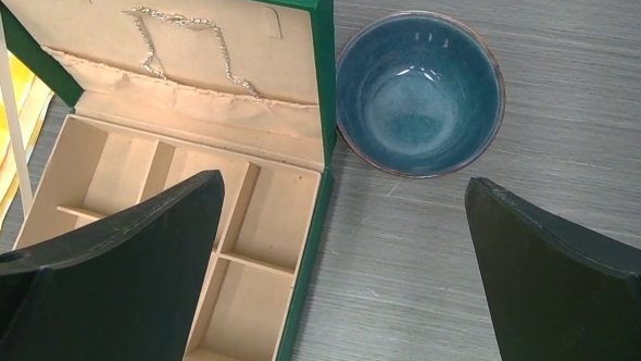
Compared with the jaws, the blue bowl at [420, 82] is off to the right.
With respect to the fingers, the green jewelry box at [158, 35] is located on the left.
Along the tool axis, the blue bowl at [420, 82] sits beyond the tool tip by 8.2 in.
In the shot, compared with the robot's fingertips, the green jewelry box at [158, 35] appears higher.
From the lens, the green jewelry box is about 10.5 in away.
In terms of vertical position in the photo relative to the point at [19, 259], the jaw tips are further up.
